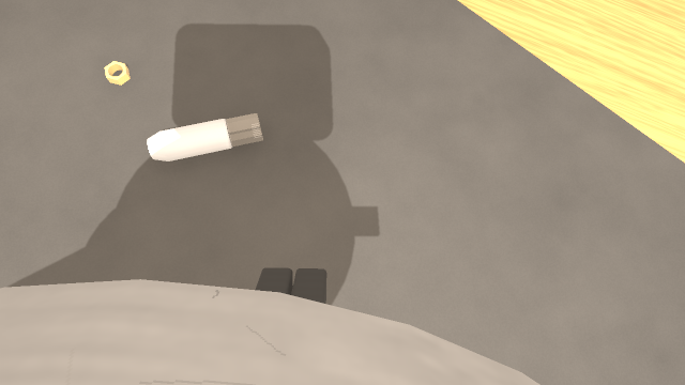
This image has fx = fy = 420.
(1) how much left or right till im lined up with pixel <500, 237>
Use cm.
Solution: right by 8.8cm
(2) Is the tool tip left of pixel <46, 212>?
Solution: nope
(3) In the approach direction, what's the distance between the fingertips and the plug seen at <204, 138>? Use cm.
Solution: 10.5cm
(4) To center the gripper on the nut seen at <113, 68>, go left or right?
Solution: left
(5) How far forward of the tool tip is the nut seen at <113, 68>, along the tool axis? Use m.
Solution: 0.134m
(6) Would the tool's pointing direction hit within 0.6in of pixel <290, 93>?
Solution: nope
